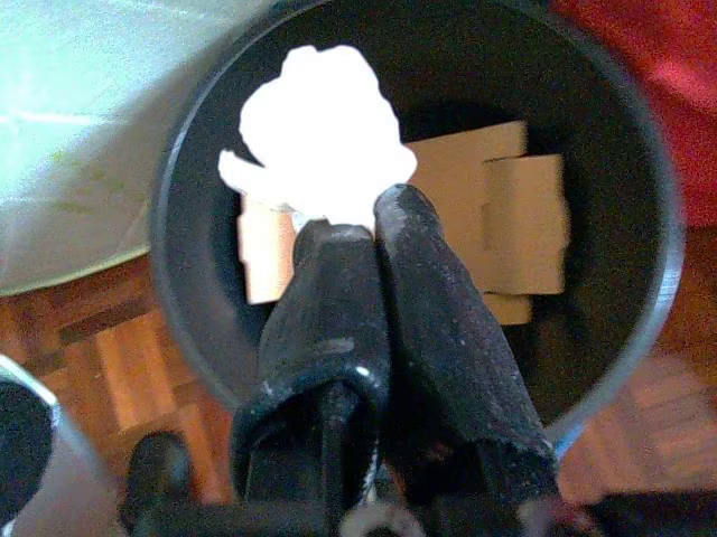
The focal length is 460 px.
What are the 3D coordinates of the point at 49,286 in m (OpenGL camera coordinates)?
(-0.427, -0.033, -0.625)

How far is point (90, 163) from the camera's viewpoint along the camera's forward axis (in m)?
0.373

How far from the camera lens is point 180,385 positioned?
0.577 meters

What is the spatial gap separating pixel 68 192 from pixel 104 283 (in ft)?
0.783

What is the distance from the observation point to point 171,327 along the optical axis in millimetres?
264

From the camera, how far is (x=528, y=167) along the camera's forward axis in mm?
329

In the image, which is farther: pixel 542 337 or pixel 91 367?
pixel 91 367

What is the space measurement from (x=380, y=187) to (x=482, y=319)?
3.9cm

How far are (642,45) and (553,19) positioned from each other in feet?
0.161

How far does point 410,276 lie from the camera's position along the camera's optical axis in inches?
2.47

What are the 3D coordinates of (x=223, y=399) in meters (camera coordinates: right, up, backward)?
(-0.074, -0.075, -0.247)

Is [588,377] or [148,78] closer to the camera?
[588,377]

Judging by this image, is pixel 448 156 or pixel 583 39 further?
pixel 448 156

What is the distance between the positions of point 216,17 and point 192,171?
3.88 inches

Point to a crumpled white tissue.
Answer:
(320, 139)

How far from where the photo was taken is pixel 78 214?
0.445m

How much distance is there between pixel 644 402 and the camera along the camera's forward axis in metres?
0.504

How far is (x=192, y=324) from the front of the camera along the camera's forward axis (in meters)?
0.274
